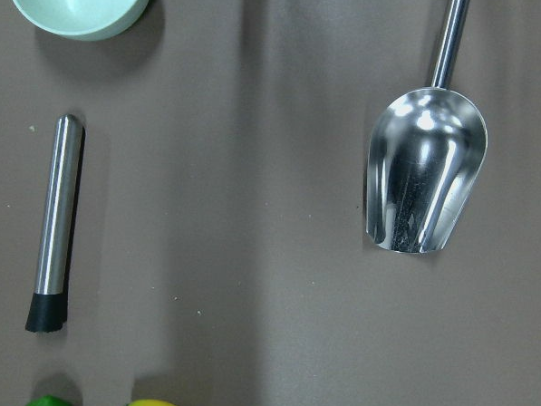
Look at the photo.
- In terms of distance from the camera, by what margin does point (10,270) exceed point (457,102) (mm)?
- Point (10,270) is 72 millimeters farther back.
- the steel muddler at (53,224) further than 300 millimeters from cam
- yes
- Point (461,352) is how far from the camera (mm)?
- 384 millimeters or so.
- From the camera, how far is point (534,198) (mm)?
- Point (534,198) sits about 383 millimeters away.
